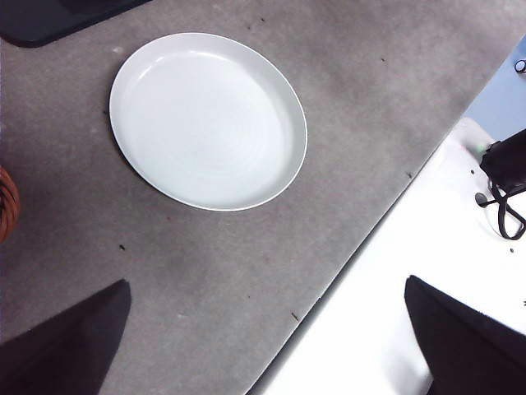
1. Please determine whether the plate near (209, 123) exceeds 19in in straight-line distance from the gripper's fingertips. Write 1 for yes and 0 for no.
0
2. In this wrist camera shot, should the wicker basket near (10, 199) be moved to the right or to the left to line up with the gripper?
right
3. Which way does the plate near (209, 123) have to go in the picture to reach the wicker basket near (10, 199)? Up or down?
down
4. To be at the plate near (209, 123), must the wicker basket near (10, 199) go farther from the camera or closer to it?
farther
